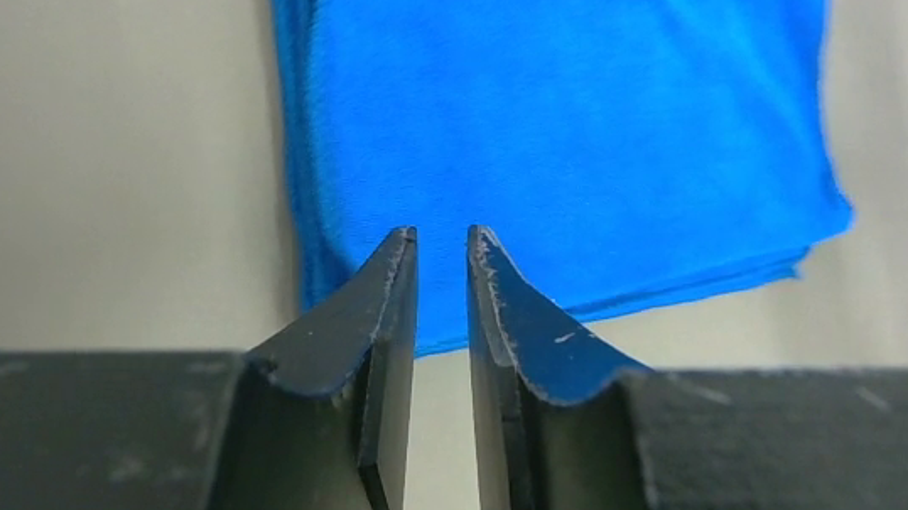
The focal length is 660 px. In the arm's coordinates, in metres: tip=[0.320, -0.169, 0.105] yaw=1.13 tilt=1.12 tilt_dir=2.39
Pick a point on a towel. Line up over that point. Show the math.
Towel: pixel (562, 90)
Spot straight below the gripper: (323, 249)
Gap right in the picture ~ 0.101 m
Gap up in the picture ~ 0.065 m
Picture right, in the arm's axes = (cos(yaw), sin(yaw)) = (cos(1.13), sin(1.13)) = (0.427, 0.904)
Picture up, in the arm's axes = (-sin(yaw), cos(yaw)) = (-0.904, 0.427)
Move = gap right * picture right + gap up * picture up = 0.101 * (0.427, 0.904) + 0.065 * (-0.904, 0.427) = (-0.016, 0.119) m
Target = tip + move = (0.320, -0.169) + (-0.016, 0.119) = (0.304, -0.050) m
Length of the move = sqrt((-0.016)**2 + 0.119**2) = 0.120 m
Lined up before moving (within 0.02 m)? 0.120 >= 0.02, so no
